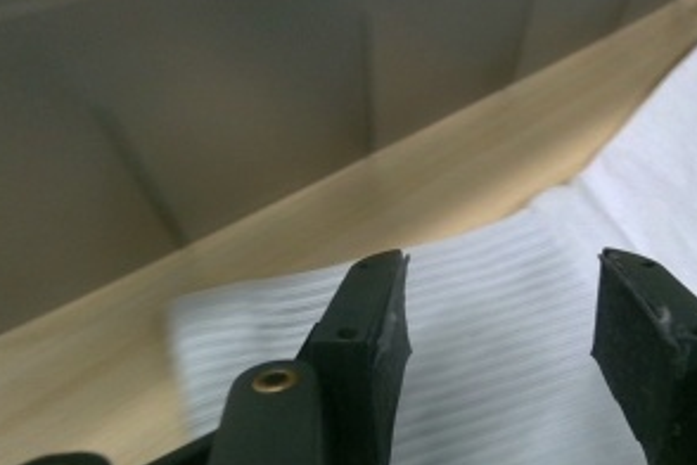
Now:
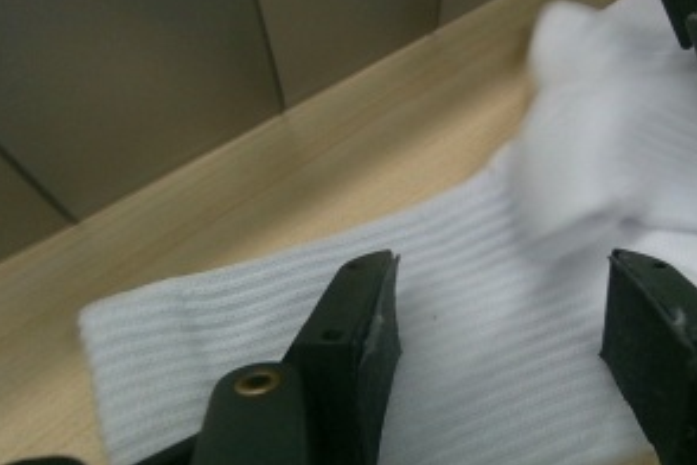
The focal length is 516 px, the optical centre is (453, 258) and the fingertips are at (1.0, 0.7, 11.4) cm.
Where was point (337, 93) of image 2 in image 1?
[418, 140]
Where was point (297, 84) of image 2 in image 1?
[386, 131]
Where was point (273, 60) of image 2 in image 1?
[371, 110]
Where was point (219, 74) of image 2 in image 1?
[325, 121]
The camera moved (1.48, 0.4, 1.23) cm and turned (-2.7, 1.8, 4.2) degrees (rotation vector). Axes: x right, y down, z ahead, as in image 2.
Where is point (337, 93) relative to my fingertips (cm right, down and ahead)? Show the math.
Same point in image 1: (418, 140)
Lens distortion: small
Corrected for the turn = (418, 140) rotated by (2.7, -1.8, -4.2) degrees = (392, 117)
Disparity in x = 392 − 337 = 55 px
Pixels from centre = 392 − 453 = -61 px
Depth = (focal length × move right − pixels from centre × move ahead) / disparity = (516 × 1.48 − (-61) × 1.23) / 55 = (763.68 − (-75.03)) / 55 = 838.71 / 55 = 15.2 cm
Right of the camera = (x − centre x) × depth / focal length = (337 − 453) × 15.2 / 516 = -3.4 cm
Down from the camera = (y − centre y) × depth / focal length = (93 − 258) × 15.2 / 516 = -4.9 cm
From the fingertips = (right, down, depth) − fingertips = (-3.4, -4.9, 15.2) − (1.0, 0.7, 11.4) = (-4.4, -5.6, 3.8) cm
Between the fingers? no
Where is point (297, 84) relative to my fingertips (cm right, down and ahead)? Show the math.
Same point in image 1: (386, 131)
Lens distortion: small
Corrected for the turn = (386, 131) rotated by (2.7, -1.8, -4.2) degrees = (358, 110)
Disparity in x = 358 − 297 = 61 px
Pixels from centre = 358 − 453 = -95 px
Depth = (focal length × move right − pixels from centre × move ahead) / disparity = (516 × 1.48 − (-95) × 1.23) / 61 = (763.68 − (-116.85)) / 61 = 880.53 / 61 = 14.4 cm
Right of the camera = (x − centre x) × depth / focal length = (297 − 453) × 14.4 / 516 = -4.4 cm
Down from the camera = (y − centre y) × depth / focal length = (84 − 258) × 14.4 / 516 = -4.9 cm
From the fingertips = (right, down, depth) − fingertips = (-4.4, -4.9, 14.4) − (1.0, 0.7, 11.4) = (-5.4, -5.6, 3.0) cm
Between the fingers? no
